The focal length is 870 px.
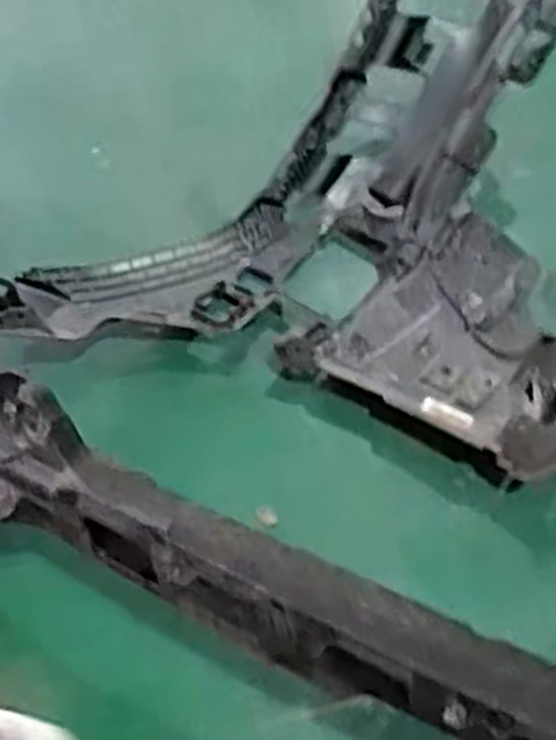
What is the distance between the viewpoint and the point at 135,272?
3.089 ft

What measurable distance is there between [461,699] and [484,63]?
690 mm

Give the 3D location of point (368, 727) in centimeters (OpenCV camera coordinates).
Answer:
(7.7, 30.7, 71.5)

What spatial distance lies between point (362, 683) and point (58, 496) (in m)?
0.25

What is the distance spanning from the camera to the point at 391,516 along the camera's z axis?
2.644 ft

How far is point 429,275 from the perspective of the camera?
3.104 ft

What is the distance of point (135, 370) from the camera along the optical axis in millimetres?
907

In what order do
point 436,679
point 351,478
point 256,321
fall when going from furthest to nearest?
point 256,321, point 351,478, point 436,679

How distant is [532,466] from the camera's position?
78.1 cm

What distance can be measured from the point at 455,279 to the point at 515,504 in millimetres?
244

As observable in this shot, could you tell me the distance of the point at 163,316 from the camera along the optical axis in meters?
0.90

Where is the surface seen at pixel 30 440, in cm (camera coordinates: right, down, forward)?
(-18.7, 5.5, 64.8)

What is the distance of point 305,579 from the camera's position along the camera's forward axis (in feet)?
1.90

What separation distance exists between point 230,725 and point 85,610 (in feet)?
0.54

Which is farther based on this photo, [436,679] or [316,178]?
[316,178]

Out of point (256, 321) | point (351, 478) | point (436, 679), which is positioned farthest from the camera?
point (256, 321)

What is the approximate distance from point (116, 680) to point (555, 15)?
0.77 meters

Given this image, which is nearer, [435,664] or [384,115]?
[435,664]

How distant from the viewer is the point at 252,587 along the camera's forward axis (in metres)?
0.55

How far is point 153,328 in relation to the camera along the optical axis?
0.91 meters

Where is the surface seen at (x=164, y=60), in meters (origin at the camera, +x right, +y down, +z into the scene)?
(-0.144, -0.378, 1.155)

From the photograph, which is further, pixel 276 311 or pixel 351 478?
pixel 276 311

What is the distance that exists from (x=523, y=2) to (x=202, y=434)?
54.7 cm
